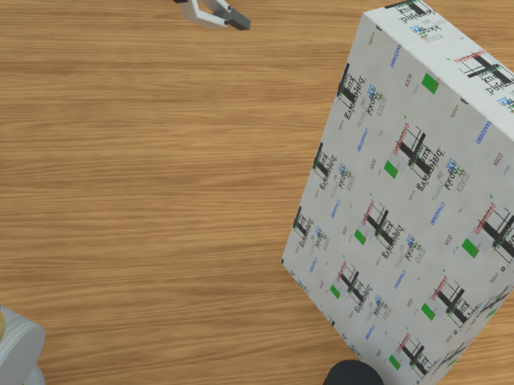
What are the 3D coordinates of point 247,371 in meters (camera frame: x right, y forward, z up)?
(-0.008, 0.612, -0.161)

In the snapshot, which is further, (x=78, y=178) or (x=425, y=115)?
(x=78, y=178)

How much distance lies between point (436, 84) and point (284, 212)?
12.79 inches

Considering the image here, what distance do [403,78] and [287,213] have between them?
30.2 cm

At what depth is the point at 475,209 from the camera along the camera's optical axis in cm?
45.7

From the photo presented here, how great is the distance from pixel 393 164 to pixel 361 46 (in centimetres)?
8.9

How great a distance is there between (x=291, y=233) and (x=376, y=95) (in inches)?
8.10

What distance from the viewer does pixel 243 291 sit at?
0.669 meters

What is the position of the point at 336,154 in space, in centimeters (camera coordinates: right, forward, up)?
(6.5, 56.1, 3.1)

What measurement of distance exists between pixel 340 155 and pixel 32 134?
1.241 feet

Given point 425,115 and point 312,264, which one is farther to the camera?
point 312,264

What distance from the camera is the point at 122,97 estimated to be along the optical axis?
0.825 meters

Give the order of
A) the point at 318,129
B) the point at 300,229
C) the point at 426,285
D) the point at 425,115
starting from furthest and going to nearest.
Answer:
the point at 318,129 → the point at 300,229 → the point at 426,285 → the point at 425,115

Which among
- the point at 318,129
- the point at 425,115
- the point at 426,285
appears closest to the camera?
the point at 425,115

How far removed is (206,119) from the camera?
82.4 cm

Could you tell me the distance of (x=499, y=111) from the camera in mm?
429

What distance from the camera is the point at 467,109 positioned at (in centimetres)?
43.3

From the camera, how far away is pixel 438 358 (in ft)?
1.787

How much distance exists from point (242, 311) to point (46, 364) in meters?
0.183

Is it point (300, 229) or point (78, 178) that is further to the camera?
point (78, 178)

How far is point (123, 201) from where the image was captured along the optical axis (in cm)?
71.8

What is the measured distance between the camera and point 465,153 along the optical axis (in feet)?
1.465

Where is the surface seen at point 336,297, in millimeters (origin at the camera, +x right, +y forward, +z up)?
(74, 634, -97)
